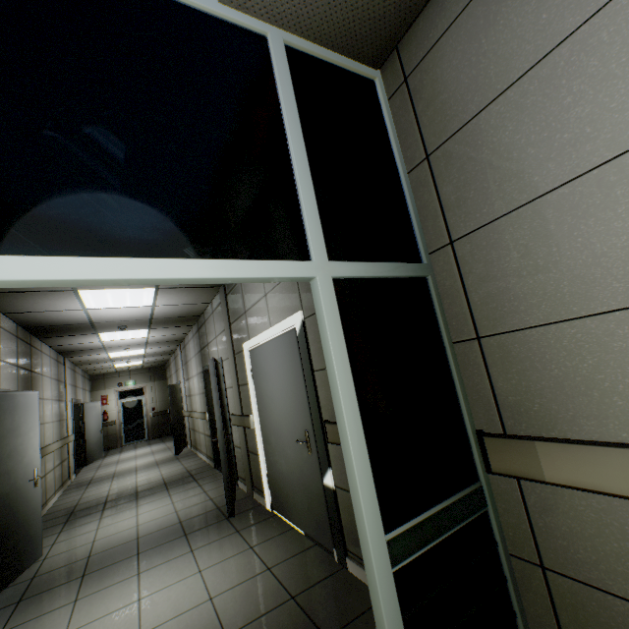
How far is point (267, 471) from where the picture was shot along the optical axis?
4035mm

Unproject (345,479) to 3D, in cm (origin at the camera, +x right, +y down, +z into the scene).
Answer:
(25, 133, 254)

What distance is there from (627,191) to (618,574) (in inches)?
51.8

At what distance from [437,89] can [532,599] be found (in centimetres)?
239

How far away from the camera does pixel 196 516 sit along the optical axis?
430cm

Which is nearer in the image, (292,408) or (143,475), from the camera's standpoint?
(292,408)

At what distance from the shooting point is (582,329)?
45.1 inches

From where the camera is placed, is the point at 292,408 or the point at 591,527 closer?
the point at 591,527

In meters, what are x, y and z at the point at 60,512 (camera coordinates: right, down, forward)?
(-4.61, 3.60, 5.71)

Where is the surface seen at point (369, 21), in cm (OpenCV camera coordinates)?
(28, -150, 161)

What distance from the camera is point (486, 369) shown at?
1.47m

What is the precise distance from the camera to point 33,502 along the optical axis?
3879 millimetres

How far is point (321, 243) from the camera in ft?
4.45

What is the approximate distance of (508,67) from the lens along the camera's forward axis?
4.24 ft

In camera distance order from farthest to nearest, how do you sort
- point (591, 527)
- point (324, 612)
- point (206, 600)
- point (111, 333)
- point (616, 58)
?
point (111, 333)
point (206, 600)
point (324, 612)
point (591, 527)
point (616, 58)

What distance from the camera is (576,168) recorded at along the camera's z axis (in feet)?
3.69

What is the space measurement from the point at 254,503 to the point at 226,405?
172 centimetres

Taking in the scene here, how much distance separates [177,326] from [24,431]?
3959mm

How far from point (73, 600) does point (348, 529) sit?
8.66 ft

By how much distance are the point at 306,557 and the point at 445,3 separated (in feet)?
13.1

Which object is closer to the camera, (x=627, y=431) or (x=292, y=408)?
(x=627, y=431)

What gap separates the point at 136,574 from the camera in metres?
3.11

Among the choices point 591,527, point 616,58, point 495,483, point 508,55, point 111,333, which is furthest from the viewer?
point 111,333
